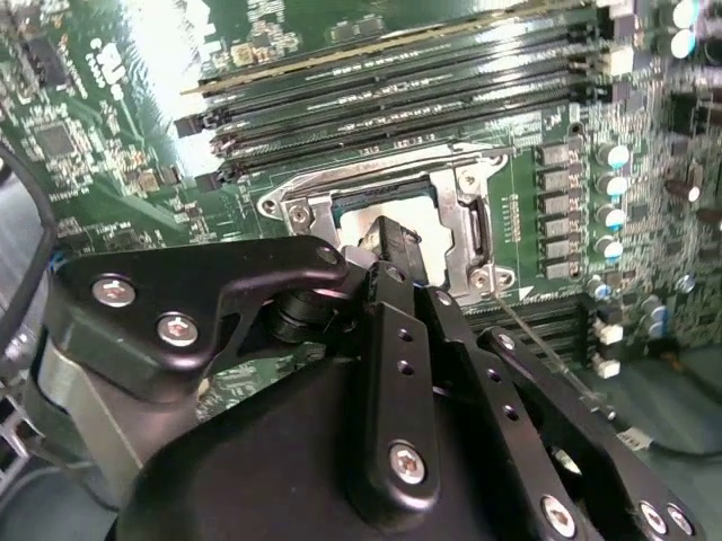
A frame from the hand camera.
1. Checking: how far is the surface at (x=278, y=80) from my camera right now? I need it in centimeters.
16.3 cm
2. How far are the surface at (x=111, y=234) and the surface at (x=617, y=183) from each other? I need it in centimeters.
21.3 cm
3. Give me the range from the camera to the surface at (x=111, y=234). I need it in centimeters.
19.4 cm
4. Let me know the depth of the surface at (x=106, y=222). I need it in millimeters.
191 mm
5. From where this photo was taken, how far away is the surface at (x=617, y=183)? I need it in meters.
0.176 m
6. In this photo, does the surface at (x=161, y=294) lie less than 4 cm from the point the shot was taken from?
No
